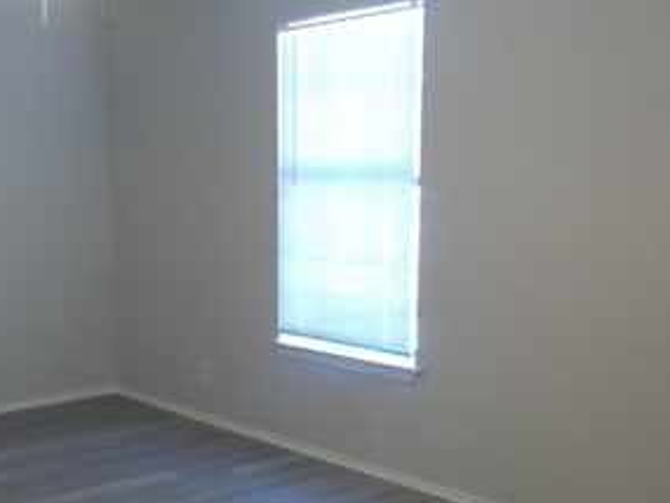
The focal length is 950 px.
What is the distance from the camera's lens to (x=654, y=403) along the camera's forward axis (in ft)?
11.3

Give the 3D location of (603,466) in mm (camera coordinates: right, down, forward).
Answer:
(991, 805, 3576)

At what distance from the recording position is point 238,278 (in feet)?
16.8

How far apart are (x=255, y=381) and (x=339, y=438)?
2.24ft

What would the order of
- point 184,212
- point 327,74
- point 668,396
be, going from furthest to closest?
point 184,212, point 327,74, point 668,396

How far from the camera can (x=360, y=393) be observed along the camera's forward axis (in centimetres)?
446

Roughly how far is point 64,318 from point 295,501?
2420 mm

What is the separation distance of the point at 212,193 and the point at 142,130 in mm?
769

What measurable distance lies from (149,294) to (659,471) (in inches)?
130

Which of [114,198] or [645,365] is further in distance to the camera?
[114,198]

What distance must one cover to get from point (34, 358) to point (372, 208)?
250cm

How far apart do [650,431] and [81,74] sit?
12.9 feet

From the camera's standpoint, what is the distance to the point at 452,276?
4.04m

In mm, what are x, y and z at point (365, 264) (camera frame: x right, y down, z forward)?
(135, 65, 4440)

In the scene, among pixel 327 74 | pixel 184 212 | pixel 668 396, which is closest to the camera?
pixel 668 396

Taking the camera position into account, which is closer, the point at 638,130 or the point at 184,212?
the point at 638,130

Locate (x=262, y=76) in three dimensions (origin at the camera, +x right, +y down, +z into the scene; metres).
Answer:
(-0.38, -0.88, 4.90)

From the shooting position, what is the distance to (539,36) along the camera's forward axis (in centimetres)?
373

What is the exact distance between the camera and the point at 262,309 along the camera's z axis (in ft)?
16.4

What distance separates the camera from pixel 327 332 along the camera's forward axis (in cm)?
467

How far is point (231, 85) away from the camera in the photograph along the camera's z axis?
5073 mm

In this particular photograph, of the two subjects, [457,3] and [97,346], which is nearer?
[457,3]

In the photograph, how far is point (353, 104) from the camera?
14.7 ft
